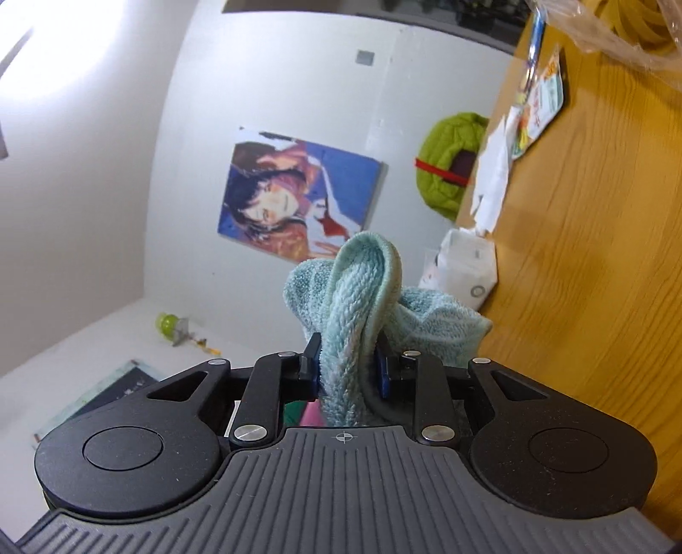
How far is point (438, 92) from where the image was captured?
1402 mm

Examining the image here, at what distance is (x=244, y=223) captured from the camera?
180.7 cm

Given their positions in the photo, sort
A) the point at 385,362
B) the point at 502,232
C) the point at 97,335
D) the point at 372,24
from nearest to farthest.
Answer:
the point at 385,362 < the point at 502,232 < the point at 372,24 < the point at 97,335

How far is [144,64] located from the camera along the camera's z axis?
138.6 centimetres

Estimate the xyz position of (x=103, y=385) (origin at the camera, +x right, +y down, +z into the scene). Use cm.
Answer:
(-143.5, 67.9, 136.1)

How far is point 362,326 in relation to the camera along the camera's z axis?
106 mm

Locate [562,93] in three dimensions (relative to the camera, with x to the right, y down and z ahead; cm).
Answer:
(22.2, -18.4, 23.7)

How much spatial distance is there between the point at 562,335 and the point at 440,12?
12.014 ft

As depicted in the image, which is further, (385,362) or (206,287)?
(206,287)

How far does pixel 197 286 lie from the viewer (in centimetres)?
200.7

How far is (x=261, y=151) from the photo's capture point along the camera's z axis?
1671 millimetres

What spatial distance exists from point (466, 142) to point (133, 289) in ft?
7.90

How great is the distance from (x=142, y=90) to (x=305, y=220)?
1420 millimetres

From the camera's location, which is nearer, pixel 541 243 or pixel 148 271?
pixel 541 243

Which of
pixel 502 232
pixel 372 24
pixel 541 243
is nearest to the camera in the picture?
pixel 541 243

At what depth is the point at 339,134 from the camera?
1.57 metres

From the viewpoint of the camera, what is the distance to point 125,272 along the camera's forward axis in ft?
6.27

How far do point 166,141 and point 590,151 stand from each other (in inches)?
88.71

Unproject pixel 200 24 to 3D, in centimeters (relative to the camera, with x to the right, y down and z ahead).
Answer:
(-100.5, -166.4, 148.9)

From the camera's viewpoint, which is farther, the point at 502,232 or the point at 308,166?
the point at 308,166

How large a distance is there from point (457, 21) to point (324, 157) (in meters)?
2.49

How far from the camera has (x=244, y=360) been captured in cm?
192.3

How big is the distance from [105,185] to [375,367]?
7.154 ft
